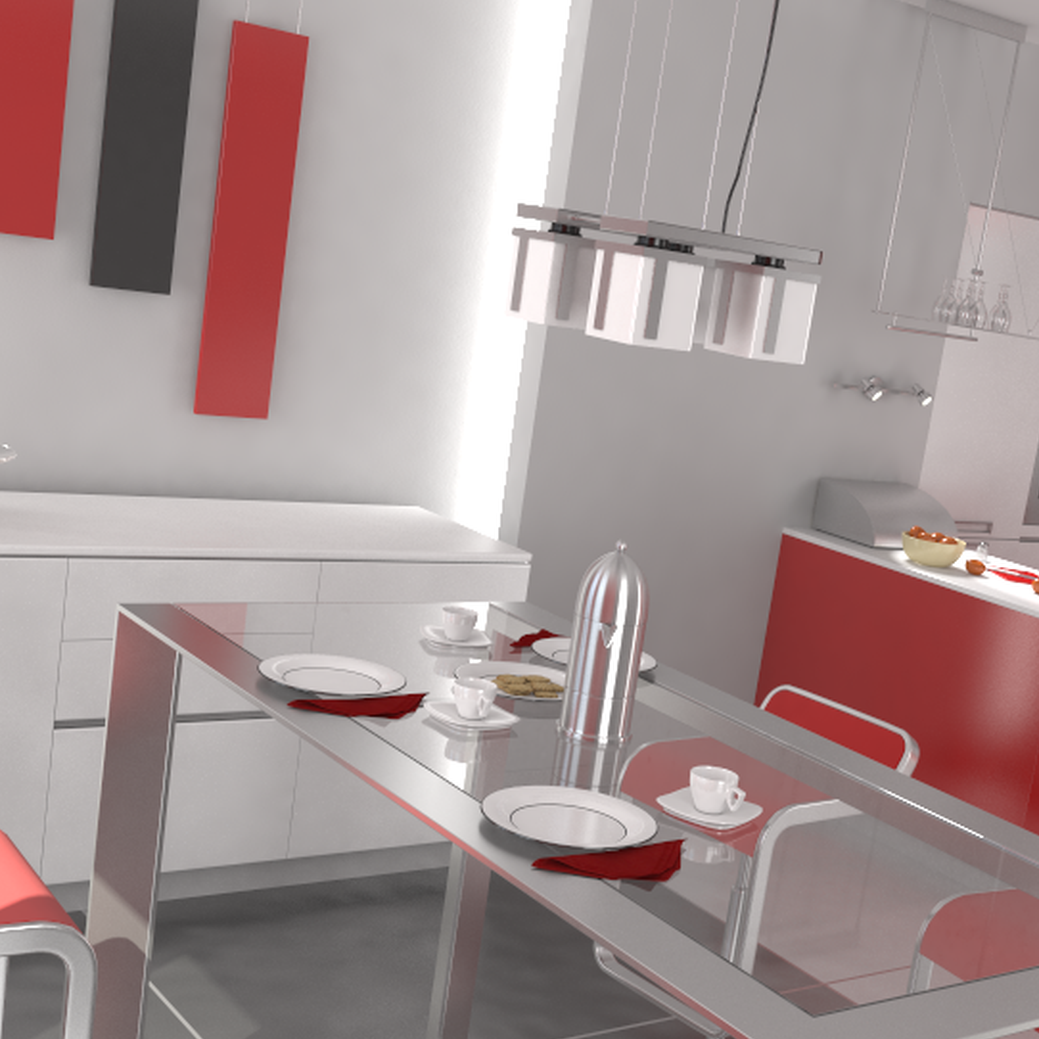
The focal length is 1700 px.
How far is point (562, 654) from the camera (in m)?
2.884
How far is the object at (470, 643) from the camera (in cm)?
287.8
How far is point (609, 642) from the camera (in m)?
2.410
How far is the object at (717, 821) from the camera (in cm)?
218.9
